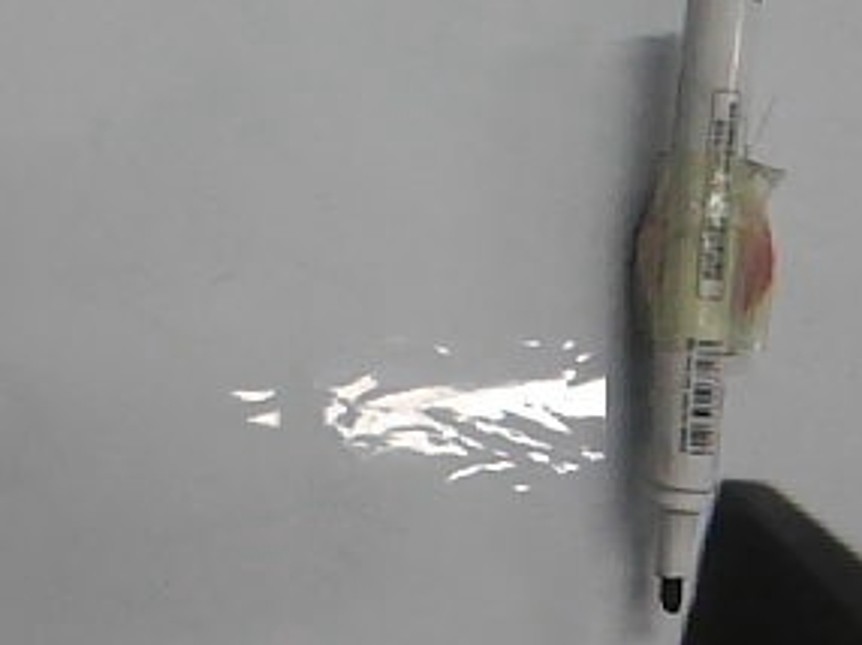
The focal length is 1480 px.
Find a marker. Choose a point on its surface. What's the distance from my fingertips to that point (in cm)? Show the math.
Where the fingertips would meet: pixel (286, 576), depth ≈ 11.6 cm
Marker: pixel (706, 236), depth ≈ 31.1 cm
Forward = object depth - fingertip depth = 31.1 - 11.6 = 19.5 cm
Right of the fingertips ≈ 8.7 cm
Down from the fingertips ≈ -1.6 cm
Distance = √(forward² + right² + down²) = √(19.5² + 8.7² + (-1.6)²) = 21.4 cm
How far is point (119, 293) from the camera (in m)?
0.32
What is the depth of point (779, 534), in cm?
10.2
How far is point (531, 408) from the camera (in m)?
0.33
